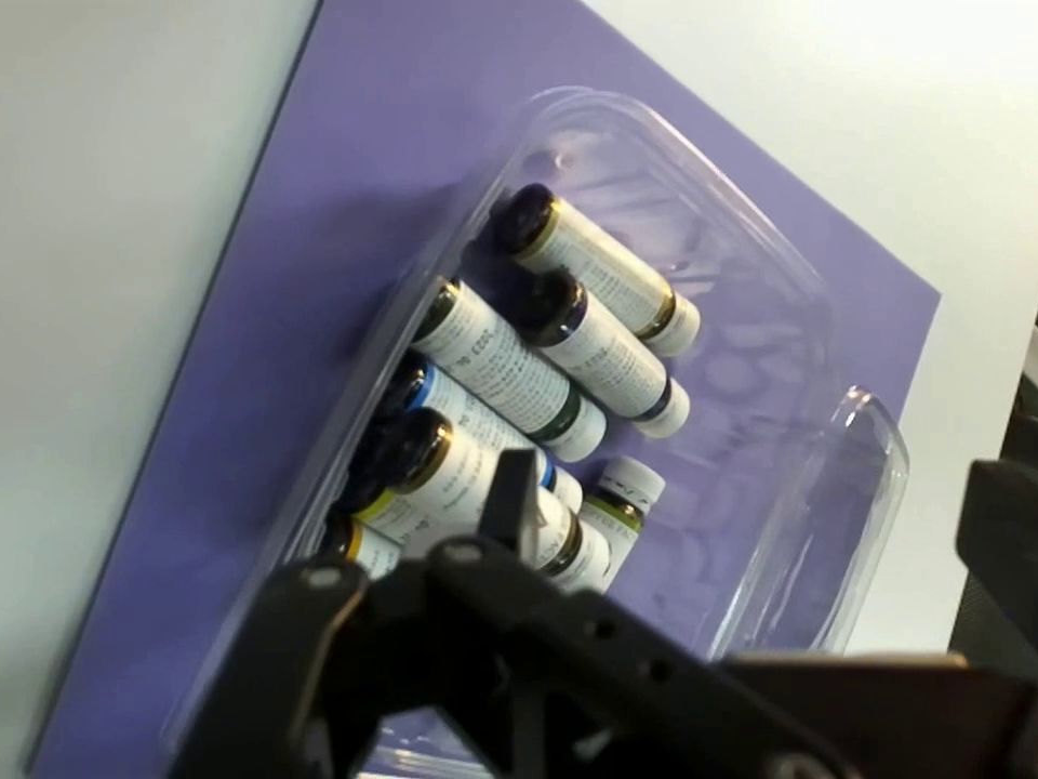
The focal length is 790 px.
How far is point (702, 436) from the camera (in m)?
0.318
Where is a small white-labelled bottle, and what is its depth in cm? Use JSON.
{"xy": [570, 326], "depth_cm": 23.4}
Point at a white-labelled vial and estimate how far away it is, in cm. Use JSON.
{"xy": [421, 387], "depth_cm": 21.9}
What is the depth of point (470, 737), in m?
0.111
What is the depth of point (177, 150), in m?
0.195
